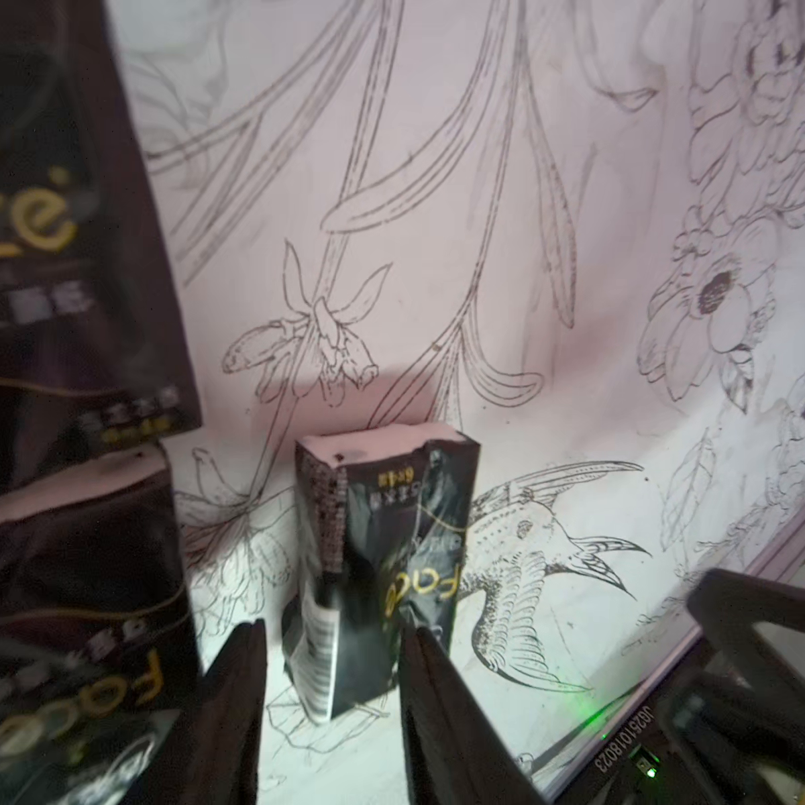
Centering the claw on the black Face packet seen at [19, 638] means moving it 0.049 meters to the left and 0.025 meters up.
